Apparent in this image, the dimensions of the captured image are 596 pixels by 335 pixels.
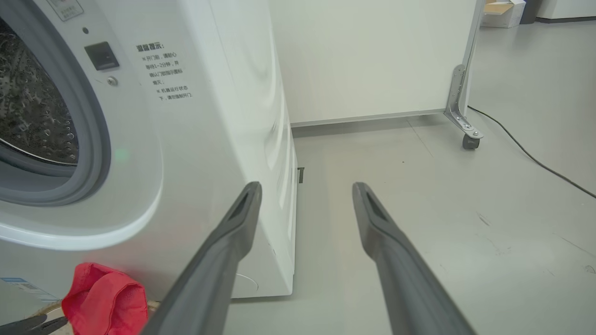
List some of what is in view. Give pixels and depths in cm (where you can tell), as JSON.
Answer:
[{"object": "black cable", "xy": [539, 163]}, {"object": "caster", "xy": [469, 140], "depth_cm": 77.5}, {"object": "clothes", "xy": [104, 300], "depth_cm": 32.9}, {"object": "washing machine", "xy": [208, 140], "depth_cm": 23.5}, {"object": "white panel", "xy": [373, 59], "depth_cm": 80.5}]

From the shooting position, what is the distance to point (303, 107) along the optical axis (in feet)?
2.954

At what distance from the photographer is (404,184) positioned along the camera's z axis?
27.55 inches

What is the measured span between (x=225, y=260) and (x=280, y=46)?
0.832 m

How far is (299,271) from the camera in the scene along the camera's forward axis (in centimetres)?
51.2

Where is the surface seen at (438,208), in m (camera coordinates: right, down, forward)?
(0.370, 0.109, 0.605)

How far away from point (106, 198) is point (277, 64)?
0.504 m

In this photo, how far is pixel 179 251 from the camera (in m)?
0.347

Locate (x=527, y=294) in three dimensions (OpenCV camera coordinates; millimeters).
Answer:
(431, 237, 400)

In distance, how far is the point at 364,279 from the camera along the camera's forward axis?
0.477 metres

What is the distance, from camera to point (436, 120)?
99.2 centimetres

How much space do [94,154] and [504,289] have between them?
0.700 metres

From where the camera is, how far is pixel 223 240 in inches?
2.98

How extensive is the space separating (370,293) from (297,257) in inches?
7.17

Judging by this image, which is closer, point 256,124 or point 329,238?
point 256,124

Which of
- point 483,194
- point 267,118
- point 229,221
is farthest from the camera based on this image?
point 483,194

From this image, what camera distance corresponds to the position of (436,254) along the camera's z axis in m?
0.500

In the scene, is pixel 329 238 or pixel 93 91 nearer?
pixel 93 91
